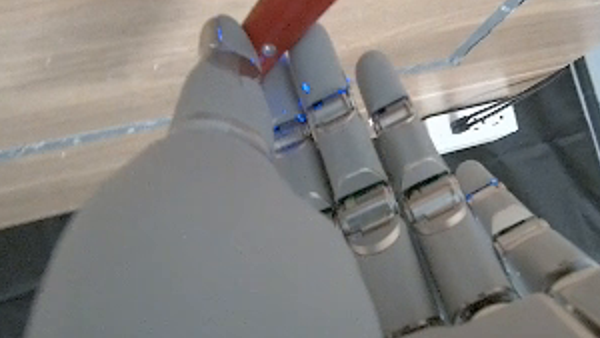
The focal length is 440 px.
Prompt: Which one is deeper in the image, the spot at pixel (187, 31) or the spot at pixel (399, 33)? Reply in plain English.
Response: That's the spot at pixel (399, 33).

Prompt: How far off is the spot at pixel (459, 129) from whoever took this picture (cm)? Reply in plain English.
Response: Roughly 60.5 cm from the viewpoint.

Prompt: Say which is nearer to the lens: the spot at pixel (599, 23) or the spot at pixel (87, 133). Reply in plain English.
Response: The closer one is the spot at pixel (87, 133).

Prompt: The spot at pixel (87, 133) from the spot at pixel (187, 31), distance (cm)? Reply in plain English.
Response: Approximately 14.3 cm.

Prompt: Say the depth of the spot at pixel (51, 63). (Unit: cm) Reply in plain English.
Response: Close to 23.6 cm.

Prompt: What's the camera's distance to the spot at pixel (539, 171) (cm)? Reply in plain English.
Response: 66.5 cm.

